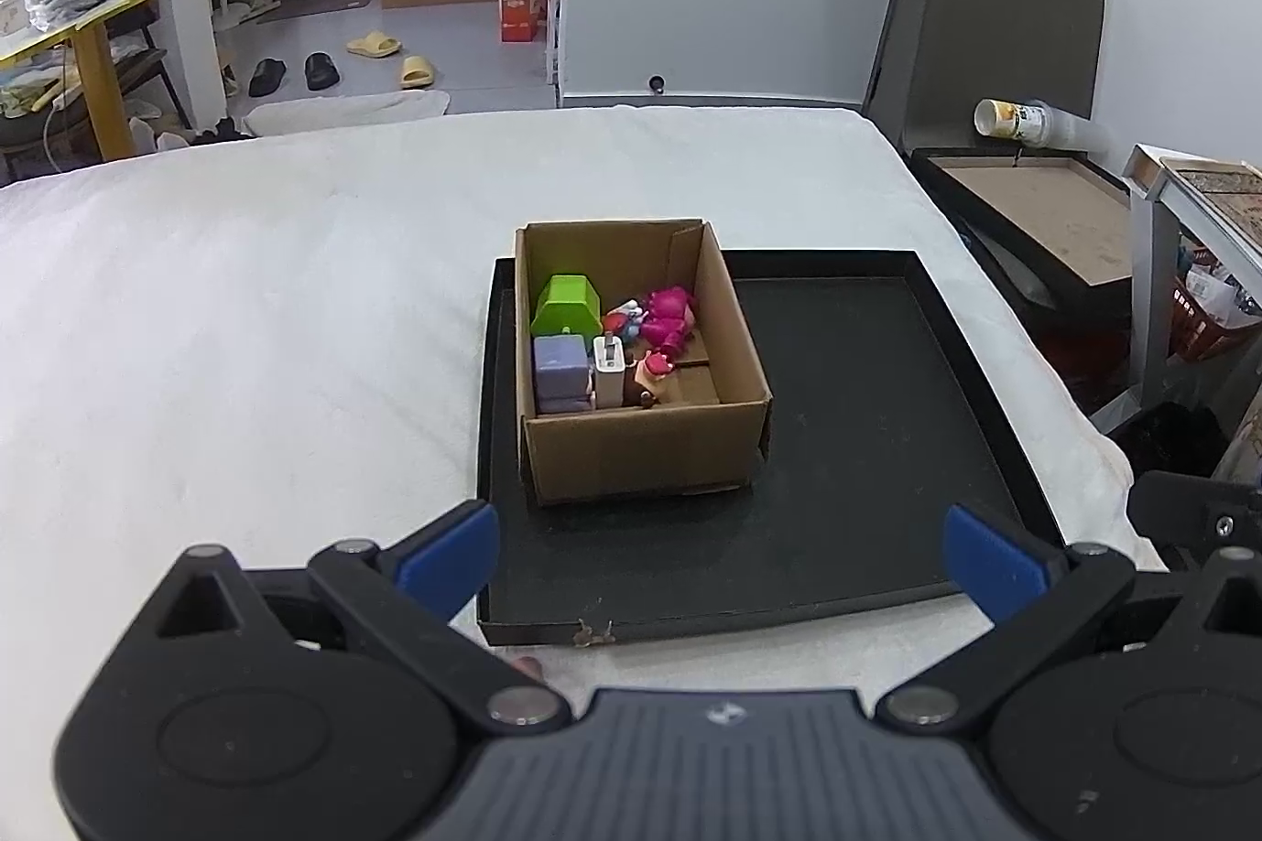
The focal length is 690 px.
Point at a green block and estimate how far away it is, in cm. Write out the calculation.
Location: (567, 305)
Edges: (538, 301), (600, 314)
Apparent size = √((600 - 538)² + (314 - 301)²) = 63 px
Physical size ≈ 4.9 cm
Depth = focal length × physical size / apparent size = 690 × 4.9 / 63 = 53.7 cm
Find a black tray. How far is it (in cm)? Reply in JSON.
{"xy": [893, 428], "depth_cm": 54.4}
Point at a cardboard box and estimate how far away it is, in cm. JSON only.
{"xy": [704, 441], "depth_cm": 41.9}
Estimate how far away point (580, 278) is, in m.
0.541
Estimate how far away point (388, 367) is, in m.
0.517
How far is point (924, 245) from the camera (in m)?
0.740
